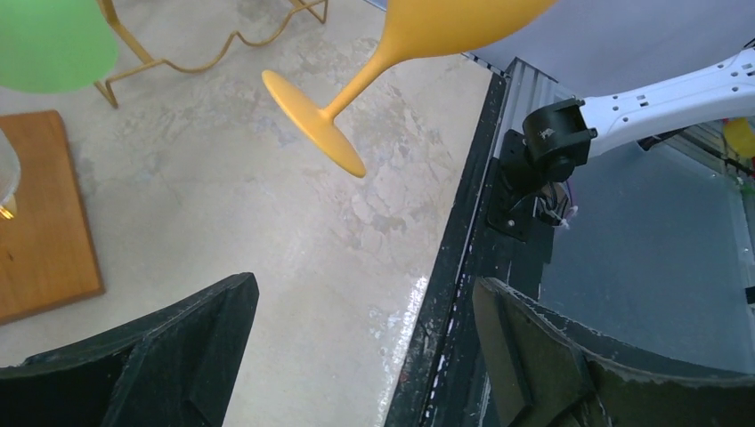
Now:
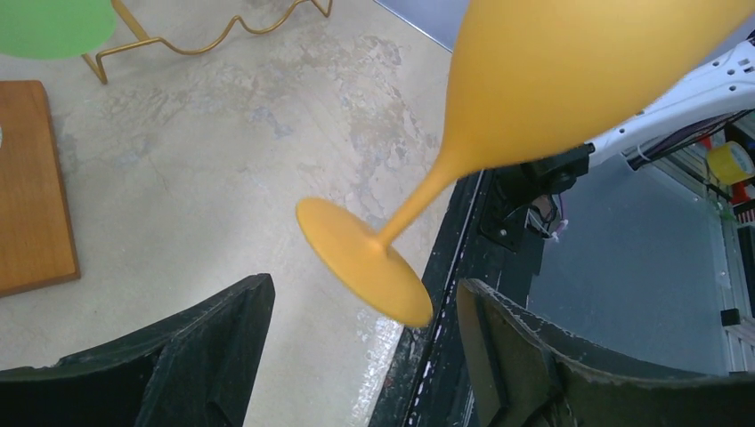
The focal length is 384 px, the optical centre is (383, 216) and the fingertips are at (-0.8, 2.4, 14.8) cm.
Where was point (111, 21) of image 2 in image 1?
[114, 51]
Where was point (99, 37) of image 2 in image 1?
[103, 67]
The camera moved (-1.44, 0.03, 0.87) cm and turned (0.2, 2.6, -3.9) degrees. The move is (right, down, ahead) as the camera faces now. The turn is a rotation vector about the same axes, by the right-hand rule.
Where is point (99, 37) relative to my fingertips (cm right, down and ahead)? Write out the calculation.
Same point in image 1: (103, 67)
Lens distortion: small
Corrected for the turn = (103, 67) rotated by (-0.2, -2.6, 3.9) degrees = (87, 44)
Disparity in x = 87 - 99 = -12 px
Pixels from centre = 87 - 383 = -296 px
Depth = (focal length * move right - pixels from centre * move ahead) / disparity = (384 * (-1.44) - (-296) * 0.87) / (-12) = (-552.96 - (-257.52)) / (-12) = -295.44 / (-12) = 24.6 cm
Right of the camera ~ -18.5 cm
Down from the camera ~ -11.7 cm
From the fingertips = (right, down, depth) - fingertips = (-18.5, -11.7, 24.6) - (-0.8, 2.4, 14.8) = (-17.7, -14.1, 9.8) cm
If I closed now, would that point be between the fingertips? no
